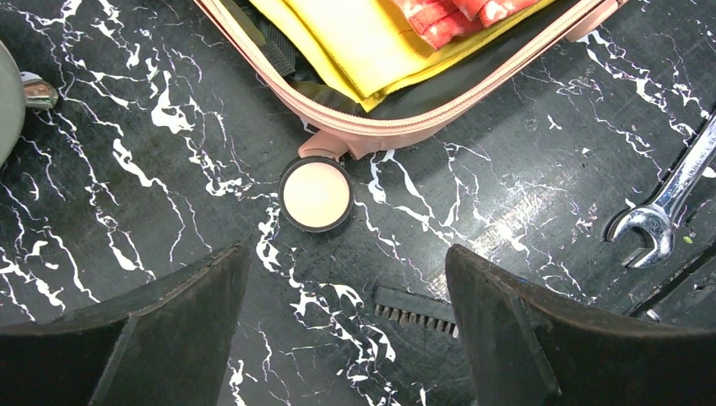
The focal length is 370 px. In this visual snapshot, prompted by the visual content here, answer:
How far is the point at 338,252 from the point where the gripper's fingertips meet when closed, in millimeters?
159

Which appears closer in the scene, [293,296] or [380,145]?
[380,145]

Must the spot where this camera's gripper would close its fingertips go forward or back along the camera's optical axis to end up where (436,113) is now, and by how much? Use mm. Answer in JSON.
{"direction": "forward", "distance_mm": 42}

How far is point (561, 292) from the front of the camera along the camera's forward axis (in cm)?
29.9

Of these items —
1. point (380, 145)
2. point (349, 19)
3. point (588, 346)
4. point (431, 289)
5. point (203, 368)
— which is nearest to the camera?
point (588, 346)

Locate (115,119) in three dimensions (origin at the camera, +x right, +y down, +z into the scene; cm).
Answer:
(-20.8, -7.7, 31.9)

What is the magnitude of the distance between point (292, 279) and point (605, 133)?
0.29 m

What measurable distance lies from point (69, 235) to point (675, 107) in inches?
20.92

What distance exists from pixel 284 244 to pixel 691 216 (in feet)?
1.12

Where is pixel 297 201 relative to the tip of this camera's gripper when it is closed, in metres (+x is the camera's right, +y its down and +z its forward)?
(-0.035, -0.021, 0.107)

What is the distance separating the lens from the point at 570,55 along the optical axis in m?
0.31

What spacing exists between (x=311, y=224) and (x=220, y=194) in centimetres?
10.2

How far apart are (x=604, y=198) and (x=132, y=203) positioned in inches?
15.86

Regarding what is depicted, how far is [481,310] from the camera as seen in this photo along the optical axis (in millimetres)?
109

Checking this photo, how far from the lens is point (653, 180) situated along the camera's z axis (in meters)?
0.30

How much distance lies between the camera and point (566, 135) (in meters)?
0.31

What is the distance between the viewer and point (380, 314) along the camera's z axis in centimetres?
30.2

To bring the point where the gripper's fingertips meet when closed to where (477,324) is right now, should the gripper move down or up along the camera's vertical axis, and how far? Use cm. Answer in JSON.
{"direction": "down", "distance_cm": 1.9}

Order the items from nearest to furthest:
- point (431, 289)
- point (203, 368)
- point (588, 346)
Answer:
point (588, 346), point (203, 368), point (431, 289)

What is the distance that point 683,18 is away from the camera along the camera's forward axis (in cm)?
30.9

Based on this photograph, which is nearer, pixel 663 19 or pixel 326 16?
pixel 326 16

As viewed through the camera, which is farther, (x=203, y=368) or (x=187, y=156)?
(x=187, y=156)

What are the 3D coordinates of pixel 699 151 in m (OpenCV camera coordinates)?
(0.287, -0.045, 0.297)

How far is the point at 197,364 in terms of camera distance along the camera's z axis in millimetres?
101

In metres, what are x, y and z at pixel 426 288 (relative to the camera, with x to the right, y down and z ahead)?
(0.063, 0.067, 0.303)

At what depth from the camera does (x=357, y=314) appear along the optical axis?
0.30 metres

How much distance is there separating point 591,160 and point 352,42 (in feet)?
0.72
